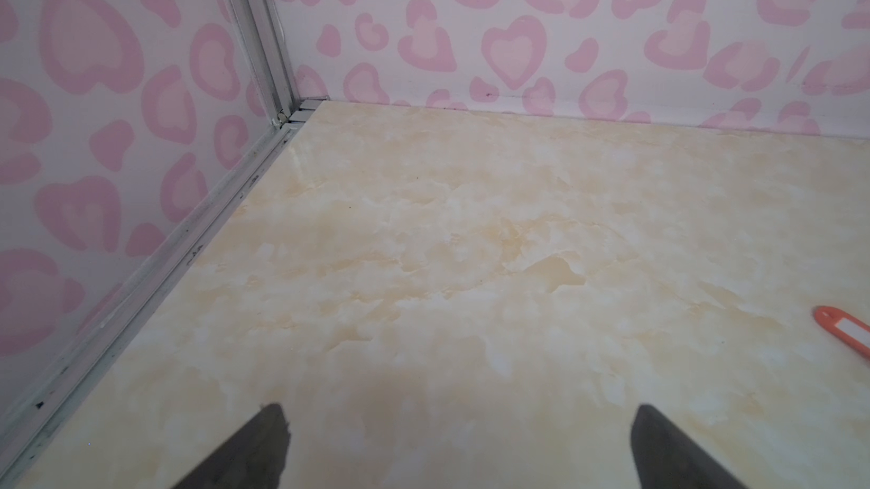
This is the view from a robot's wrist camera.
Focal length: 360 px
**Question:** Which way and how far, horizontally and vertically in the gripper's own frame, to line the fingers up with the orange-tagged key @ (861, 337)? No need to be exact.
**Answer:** Right: 26 cm, down: 7 cm

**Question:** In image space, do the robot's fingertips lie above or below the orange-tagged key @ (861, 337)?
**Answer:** Below

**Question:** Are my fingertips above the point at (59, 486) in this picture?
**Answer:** Yes

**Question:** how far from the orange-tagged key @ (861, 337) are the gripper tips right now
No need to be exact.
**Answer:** About 28 cm

